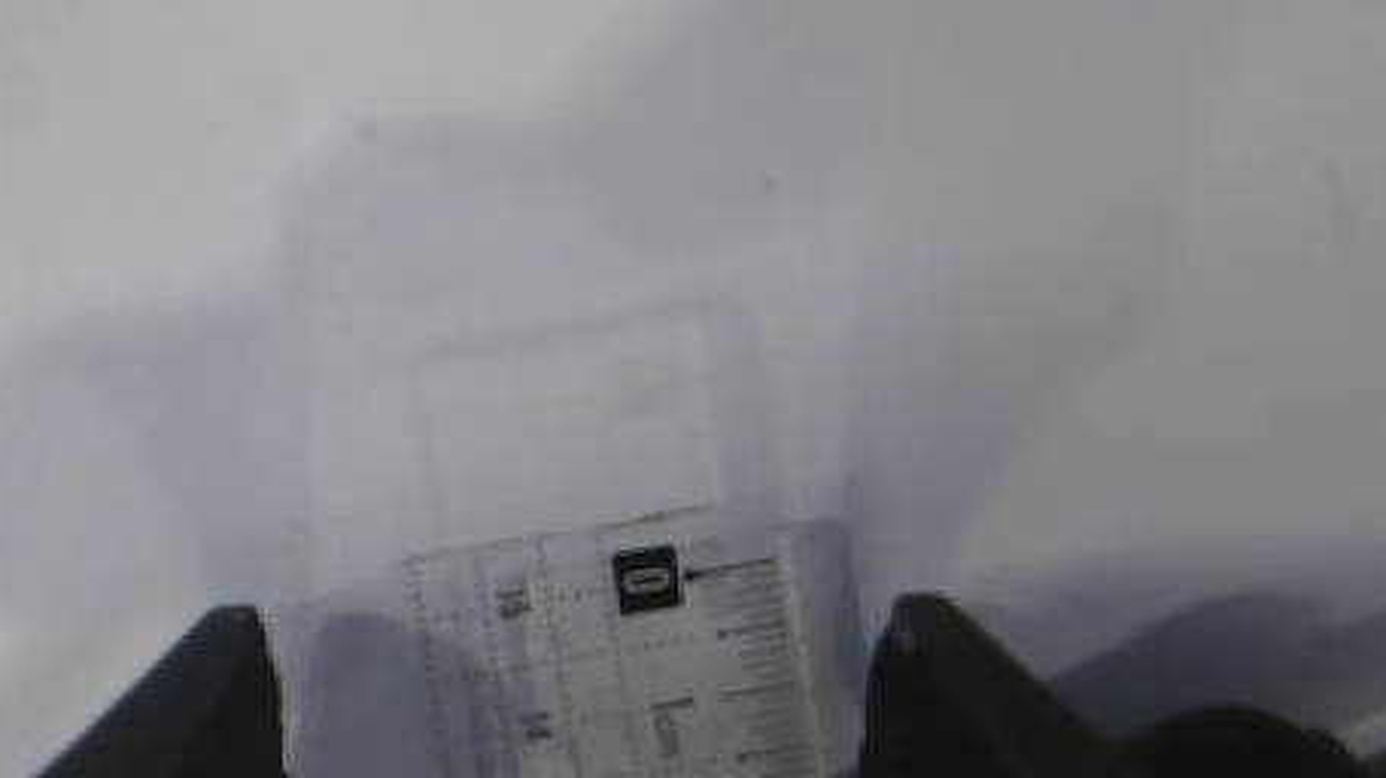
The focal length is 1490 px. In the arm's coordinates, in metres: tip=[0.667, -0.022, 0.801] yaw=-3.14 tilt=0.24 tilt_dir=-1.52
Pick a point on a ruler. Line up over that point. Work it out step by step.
Ruler: at (633, 724)
Where the gripper would land: (561, 606)
Gap right in the picture ~ 0.006 m
Gap up in the picture ~ -0.010 m
Picture right, in the arm's axes = (cos(yaw), sin(yaw)) = (cos(-3.14), sin(-3.14)) = (-1.000, -0.002)
Picture up, in the arm's axes = (-sin(yaw), cos(yaw)) = (0.002, -1.000)
Move = gap right * picture right + gap up * picture up = 0.006 * (-1.000, -0.002) + (-0.010) * (0.002, -1.000) = (-0.006, 0.010) m
Target = tip + move = (0.667, -0.022) + (-0.006, 0.010) = (0.661, -0.012) m
Length of the move = sqrt((-0.006)**2 + 0.010**2) = 0.012 m
Lined up before moving (within 0.02 m)? 0.012 < 0.02, so yes
